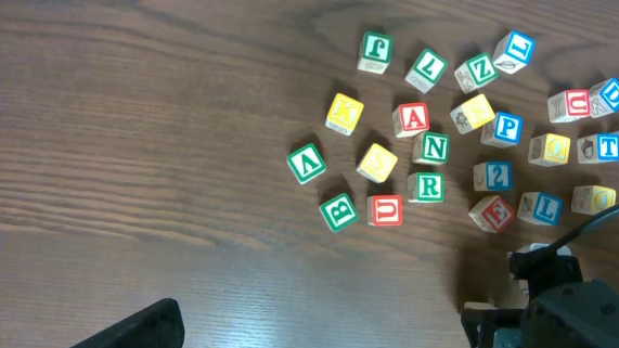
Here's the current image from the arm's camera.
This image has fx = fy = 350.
Is the gripper opening of 40 millimeters too narrow to fit around the wooden block at <376, 164>? No
To get the wooden block at <376, 164> over to the cube at <514, 50>, would it have to go right or left in the image? Right
Which way, up or down in the image, would the cube at <514, 50> have to slide to end up at the wooden block at <376, 164>? Down
Is the cube at <514, 50> wider than a width of 25 millimeters? Yes
